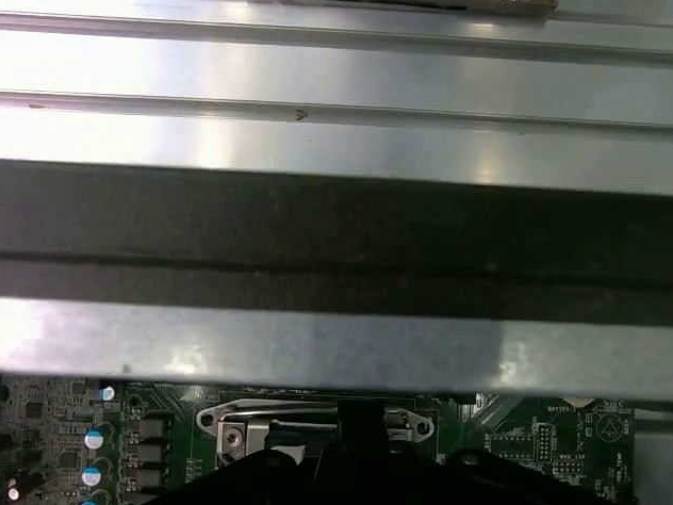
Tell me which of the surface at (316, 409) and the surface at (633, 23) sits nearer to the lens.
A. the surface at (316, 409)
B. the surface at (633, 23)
A
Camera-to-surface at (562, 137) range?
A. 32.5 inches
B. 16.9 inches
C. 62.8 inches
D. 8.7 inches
D
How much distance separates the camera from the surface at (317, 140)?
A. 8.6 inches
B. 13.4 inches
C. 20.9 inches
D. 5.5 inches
A
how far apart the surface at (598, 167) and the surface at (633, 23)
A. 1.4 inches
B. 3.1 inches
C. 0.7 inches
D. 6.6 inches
B
